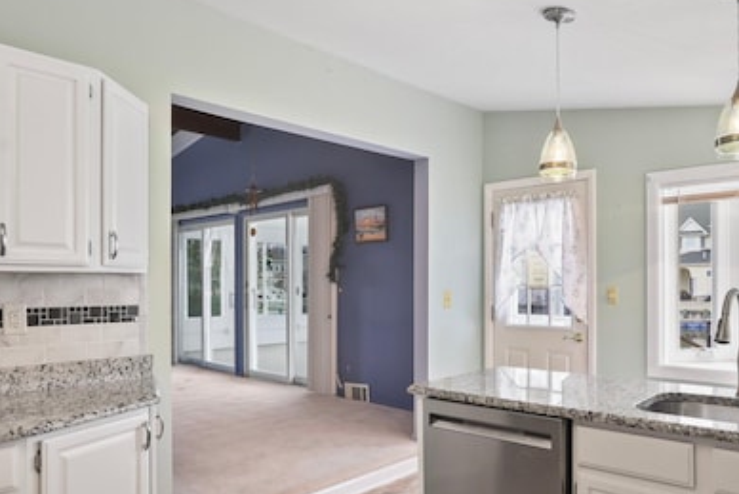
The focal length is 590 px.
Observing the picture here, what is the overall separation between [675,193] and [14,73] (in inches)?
150

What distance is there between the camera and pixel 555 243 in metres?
4.43

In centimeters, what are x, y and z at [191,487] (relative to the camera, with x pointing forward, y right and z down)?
(367, -106, 146)

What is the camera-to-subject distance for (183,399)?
6421mm

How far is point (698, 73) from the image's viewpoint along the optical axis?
3172 mm

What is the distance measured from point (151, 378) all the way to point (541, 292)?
2.92 metres

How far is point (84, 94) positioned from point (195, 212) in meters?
6.30

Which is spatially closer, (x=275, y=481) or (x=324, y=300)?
(x=275, y=481)

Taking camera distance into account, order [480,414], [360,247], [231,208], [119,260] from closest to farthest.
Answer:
1. [480,414]
2. [119,260]
3. [360,247]
4. [231,208]

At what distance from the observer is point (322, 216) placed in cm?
649

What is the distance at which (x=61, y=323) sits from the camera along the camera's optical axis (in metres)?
2.71

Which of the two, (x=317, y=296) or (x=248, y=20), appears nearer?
(x=248, y=20)

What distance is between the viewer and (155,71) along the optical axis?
3027mm

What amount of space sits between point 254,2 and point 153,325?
5.43 feet

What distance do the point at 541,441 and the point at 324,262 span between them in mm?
4574

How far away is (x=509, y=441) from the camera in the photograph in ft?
6.80

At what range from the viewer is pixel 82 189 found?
8.05 feet

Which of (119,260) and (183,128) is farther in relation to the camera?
(183,128)

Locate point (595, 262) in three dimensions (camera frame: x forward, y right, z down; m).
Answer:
(4.22, 1.68, 0.12)

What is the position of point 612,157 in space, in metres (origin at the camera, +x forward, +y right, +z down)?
(4.17, 1.78, -0.65)

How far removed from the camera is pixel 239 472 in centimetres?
394

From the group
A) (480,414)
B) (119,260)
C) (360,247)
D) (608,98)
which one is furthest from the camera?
(360,247)

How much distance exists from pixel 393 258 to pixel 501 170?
1.45m
